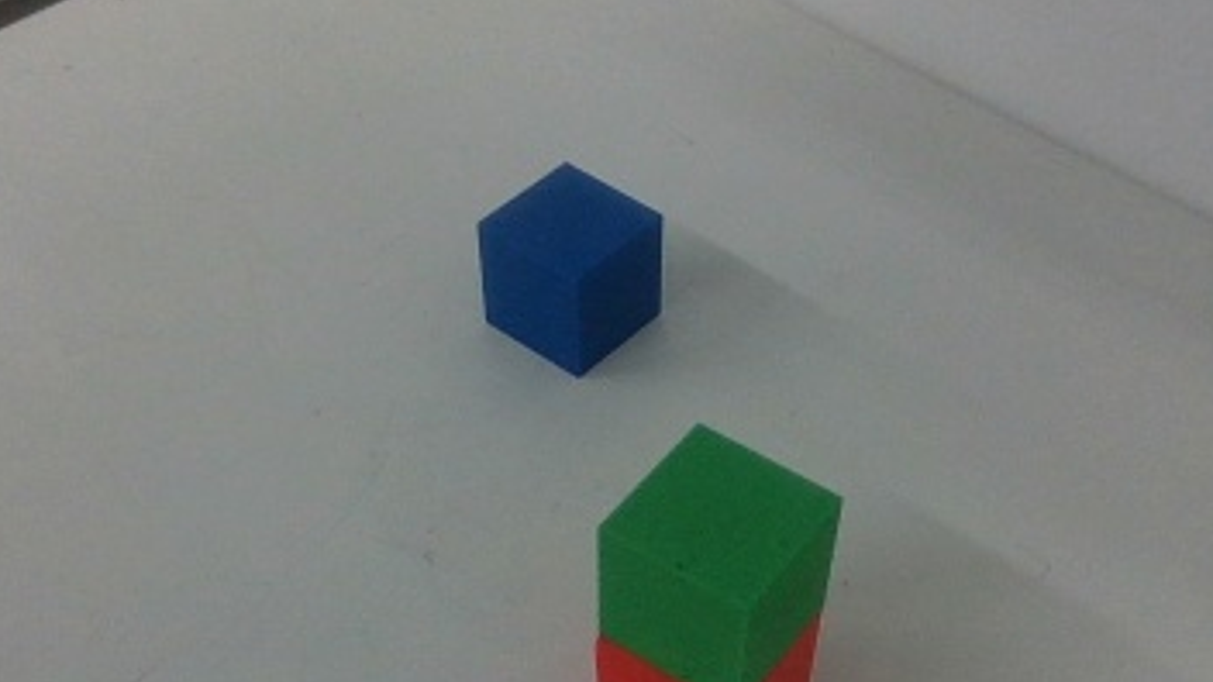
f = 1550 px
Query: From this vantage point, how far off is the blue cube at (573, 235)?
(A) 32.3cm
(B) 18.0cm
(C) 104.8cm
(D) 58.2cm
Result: D
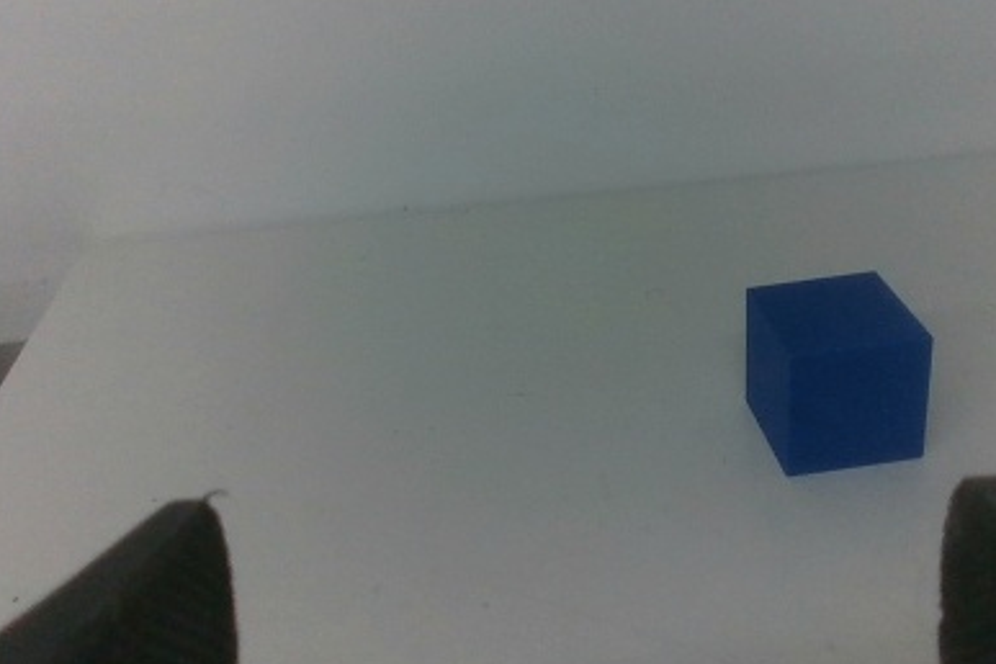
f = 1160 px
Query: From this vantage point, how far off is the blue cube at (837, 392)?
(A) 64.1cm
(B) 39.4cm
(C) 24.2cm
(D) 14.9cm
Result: B
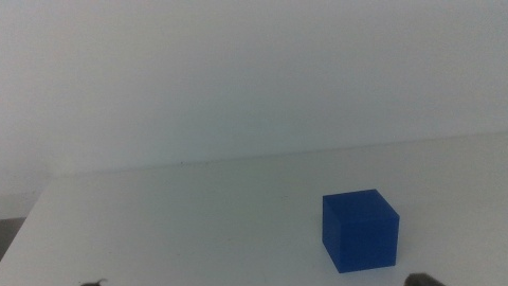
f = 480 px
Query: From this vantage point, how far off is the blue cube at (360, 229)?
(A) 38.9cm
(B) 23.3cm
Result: A
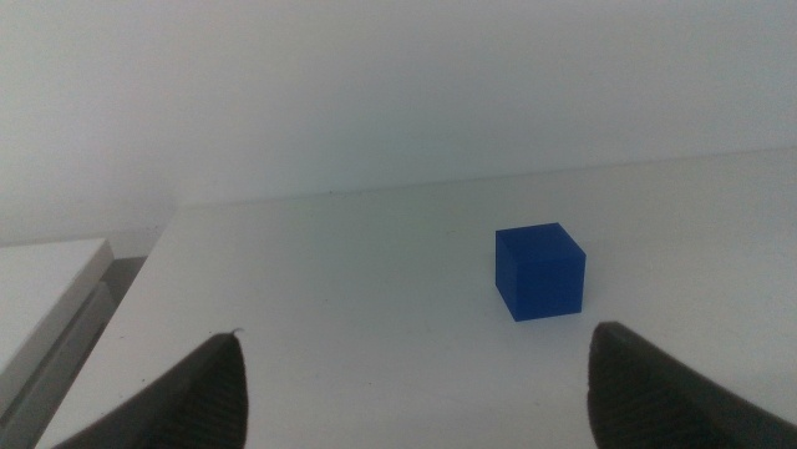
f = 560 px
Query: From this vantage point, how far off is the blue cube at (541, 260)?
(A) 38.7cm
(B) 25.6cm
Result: A
